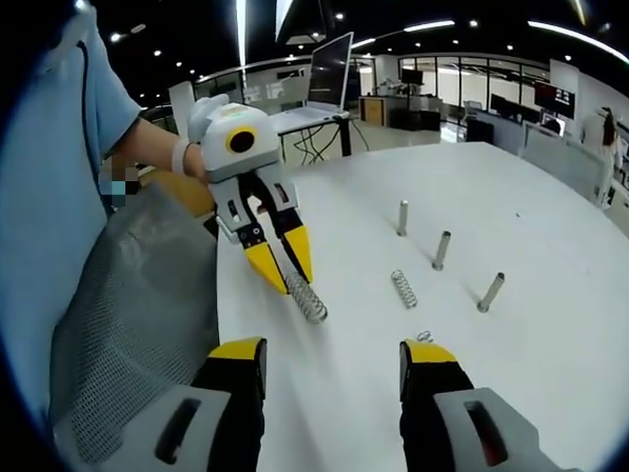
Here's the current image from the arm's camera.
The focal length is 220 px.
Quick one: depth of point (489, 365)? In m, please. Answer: I'd say 0.148m.
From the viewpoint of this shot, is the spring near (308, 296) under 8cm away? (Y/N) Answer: N.
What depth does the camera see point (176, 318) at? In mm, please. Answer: I'd say 221mm.
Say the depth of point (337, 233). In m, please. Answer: It's 0.363m away.
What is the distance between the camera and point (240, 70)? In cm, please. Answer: The camera is 446.6cm from point (240, 70).
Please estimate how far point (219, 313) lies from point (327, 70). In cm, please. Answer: I get 69.1cm.
